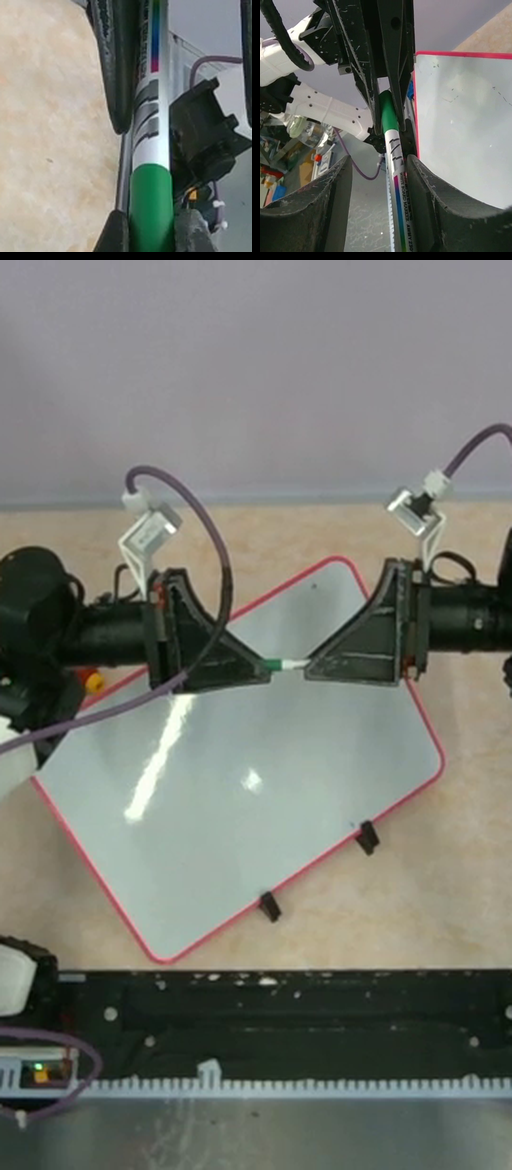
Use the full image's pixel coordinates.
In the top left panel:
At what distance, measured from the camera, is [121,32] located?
17.1 cm

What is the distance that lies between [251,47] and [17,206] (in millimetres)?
417

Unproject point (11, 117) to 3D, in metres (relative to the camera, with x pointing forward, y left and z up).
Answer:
(0.599, 0.120, 0.008)

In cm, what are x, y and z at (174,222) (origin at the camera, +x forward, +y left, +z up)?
(13.7, -1.2, -2.4)

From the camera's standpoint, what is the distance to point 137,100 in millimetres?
167

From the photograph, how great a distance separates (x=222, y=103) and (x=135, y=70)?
1.314 ft

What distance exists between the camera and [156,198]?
0.139 m

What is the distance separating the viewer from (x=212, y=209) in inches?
27.72

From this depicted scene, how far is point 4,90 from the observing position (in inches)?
24.23

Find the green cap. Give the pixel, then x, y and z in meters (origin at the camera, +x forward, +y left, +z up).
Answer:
(152, 229), at (0.132, -0.006, -0.024)

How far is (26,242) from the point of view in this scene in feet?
1.710

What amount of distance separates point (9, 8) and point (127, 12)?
1.807 ft

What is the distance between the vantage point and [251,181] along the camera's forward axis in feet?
2.617

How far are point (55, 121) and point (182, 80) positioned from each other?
0.268m

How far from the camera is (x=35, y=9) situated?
73.1 cm
